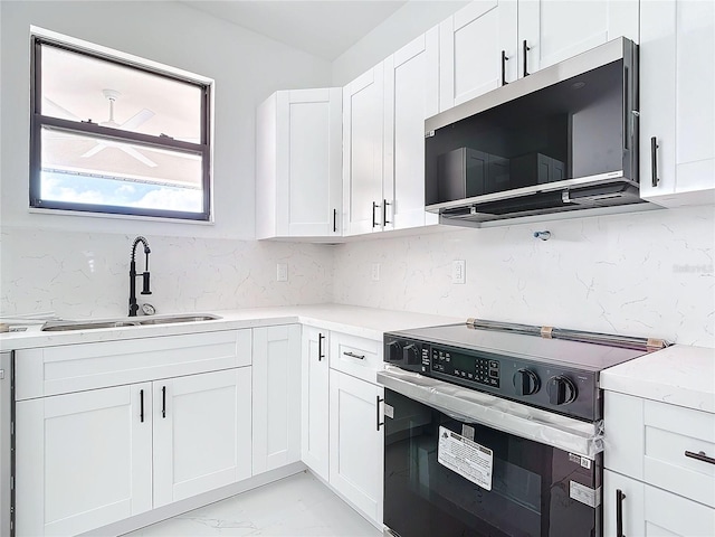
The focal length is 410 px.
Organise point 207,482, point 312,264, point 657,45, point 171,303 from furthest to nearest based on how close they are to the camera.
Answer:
point 312,264 > point 171,303 > point 207,482 > point 657,45

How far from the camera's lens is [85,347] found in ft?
5.47

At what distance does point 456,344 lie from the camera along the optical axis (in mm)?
1390

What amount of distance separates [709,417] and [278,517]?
5.82ft

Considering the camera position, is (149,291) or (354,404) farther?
(149,291)

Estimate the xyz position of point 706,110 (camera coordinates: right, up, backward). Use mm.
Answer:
(915, 414, -1070)

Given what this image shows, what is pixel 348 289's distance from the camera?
2.96 metres

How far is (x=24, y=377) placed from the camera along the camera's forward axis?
1.55 metres

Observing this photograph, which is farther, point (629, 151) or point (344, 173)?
point (344, 173)

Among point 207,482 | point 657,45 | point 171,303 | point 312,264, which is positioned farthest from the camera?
point 312,264

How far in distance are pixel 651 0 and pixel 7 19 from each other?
2.73 meters

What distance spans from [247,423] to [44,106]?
197 cm

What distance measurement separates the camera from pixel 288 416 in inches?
88.4

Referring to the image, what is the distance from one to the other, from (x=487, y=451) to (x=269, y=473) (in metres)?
1.45

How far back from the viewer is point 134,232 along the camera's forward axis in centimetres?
233

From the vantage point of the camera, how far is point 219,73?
266 centimetres

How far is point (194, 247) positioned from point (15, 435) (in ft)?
4.20

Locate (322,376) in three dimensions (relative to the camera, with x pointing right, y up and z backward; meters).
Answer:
(-0.18, -0.55, -2.09)

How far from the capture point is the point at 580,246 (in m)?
1.64

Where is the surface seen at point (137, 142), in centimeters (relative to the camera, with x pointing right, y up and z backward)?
(-131, 75, -243)

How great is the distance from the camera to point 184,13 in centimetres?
251

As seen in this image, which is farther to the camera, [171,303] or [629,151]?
[171,303]

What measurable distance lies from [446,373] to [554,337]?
0.53 m
